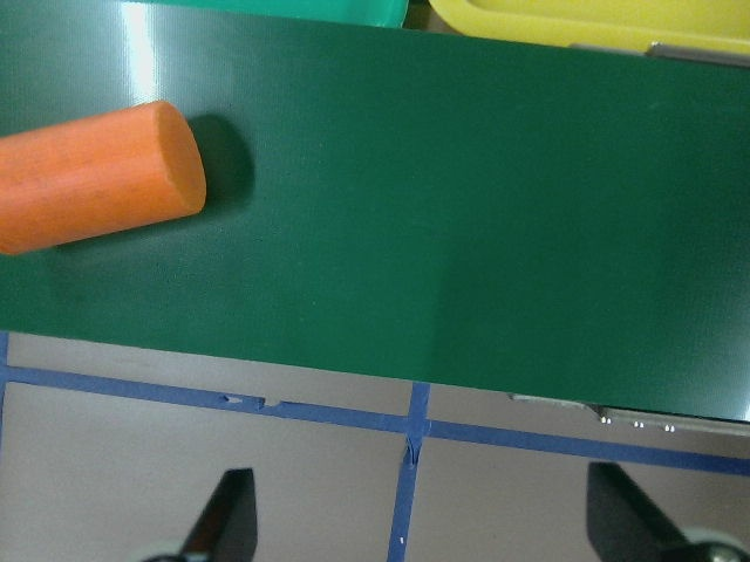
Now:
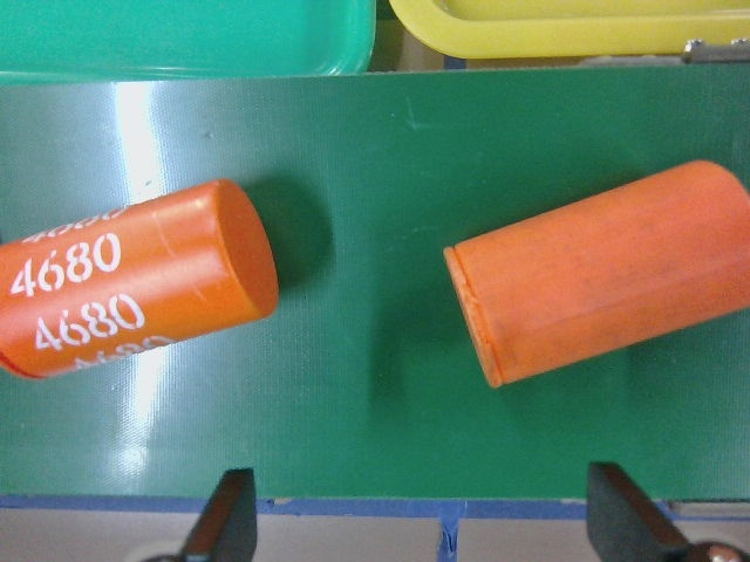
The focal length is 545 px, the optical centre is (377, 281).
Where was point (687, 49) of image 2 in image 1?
[650, 47]
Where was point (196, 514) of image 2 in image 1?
[192, 407]
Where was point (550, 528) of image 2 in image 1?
[499, 453]
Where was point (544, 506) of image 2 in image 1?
[496, 433]
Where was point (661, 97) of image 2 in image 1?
[626, 79]
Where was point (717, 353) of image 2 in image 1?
[649, 286]
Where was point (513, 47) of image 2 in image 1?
[518, 34]
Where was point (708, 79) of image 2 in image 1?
[663, 70]
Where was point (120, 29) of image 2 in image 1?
out of view
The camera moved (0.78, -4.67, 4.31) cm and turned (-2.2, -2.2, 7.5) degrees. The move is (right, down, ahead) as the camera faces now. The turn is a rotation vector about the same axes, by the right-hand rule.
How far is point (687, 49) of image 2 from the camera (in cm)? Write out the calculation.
Same point in image 1: (650, 47)
Lens distortion: small
With the camera's turn undone = (650, 47) rotated by (2.2, 2.2, -7.5) degrees = (646, -20)
Shift in y = -20 - 49 = -69 px
Pixels from centre = -20 - 281 = -301 px
Depth = (focal length * move down - pixels from centre * move ahead) / shift = (545 * (-4.67) - (-301) * 4.31) / (-69) = (-2545.15 - (-1297.31)) / (-69) = -1247.84 / (-69) = 18.1 cm
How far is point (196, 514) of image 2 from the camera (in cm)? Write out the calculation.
Same point in image 1: (192, 407)
Lens distortion: small
With the camera's turn undone = (192, 407) rotated by (2.2, 2.2, -7.5) degrees = (233, 405)
Shift in y = 405 - 514 = -109 px
Pixels from centre = 405 - 281 = 124 px
Depth = (focal length * move down - pixels from centre * move ahead) / shift = (545 * (-4.67) - 124 * 4.31) / (-109) = (-2545.15 - 534.44) / (-109) = -3079.59 / (-109) = 28.3 cm
